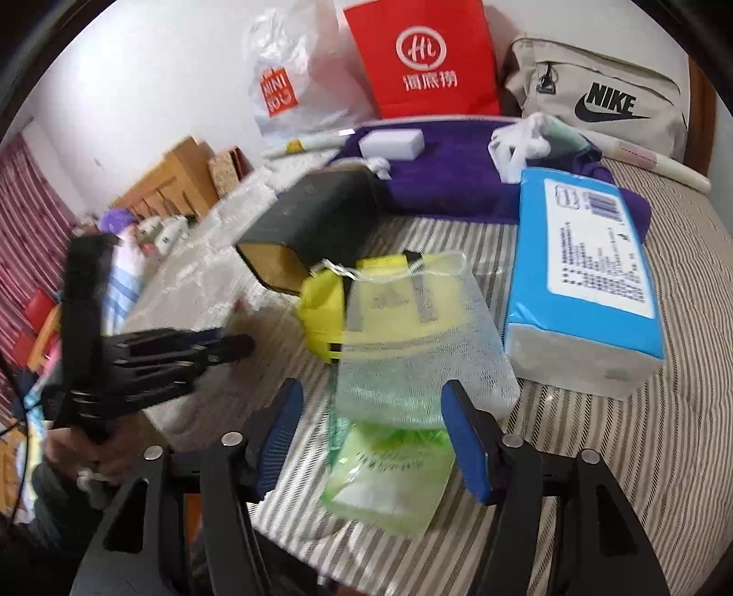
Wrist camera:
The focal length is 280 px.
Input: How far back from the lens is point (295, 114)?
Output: approximately 0.428 meters
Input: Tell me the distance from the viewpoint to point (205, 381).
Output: approximately 0.216 meters
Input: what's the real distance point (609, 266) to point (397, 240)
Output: approximately 0.183 meters
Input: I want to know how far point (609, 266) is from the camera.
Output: approximately 0.109 meters
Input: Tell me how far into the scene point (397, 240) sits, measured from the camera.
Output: approximately 0.255 meters
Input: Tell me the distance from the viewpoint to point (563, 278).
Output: approximately 0.114 meters
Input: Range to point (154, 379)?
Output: approximately 0.124 meters
